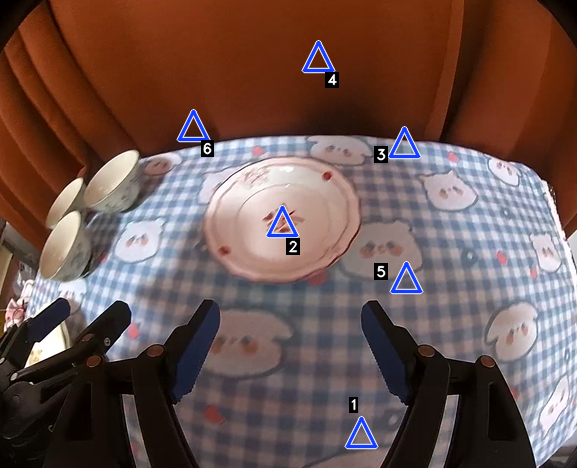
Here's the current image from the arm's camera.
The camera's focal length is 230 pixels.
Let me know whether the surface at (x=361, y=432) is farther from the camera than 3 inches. yes
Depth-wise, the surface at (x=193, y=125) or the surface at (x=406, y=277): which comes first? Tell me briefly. Should be the surface at (x=406, y=277).
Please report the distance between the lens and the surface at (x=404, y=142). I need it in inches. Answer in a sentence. It's about 12.9 inches away.
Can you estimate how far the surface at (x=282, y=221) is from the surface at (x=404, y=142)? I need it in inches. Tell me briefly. Around 9.8 inches.
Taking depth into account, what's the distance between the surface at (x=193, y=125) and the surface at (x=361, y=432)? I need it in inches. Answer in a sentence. The distance is about 19.9 inches.
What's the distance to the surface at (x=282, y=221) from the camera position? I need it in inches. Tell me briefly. About 10.8 inches from the camera.
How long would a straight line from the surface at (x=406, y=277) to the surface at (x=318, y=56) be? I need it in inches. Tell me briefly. Approximately 12.3 inches.
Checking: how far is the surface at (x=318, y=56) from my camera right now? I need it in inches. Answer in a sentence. The depth is 10.0 inches.
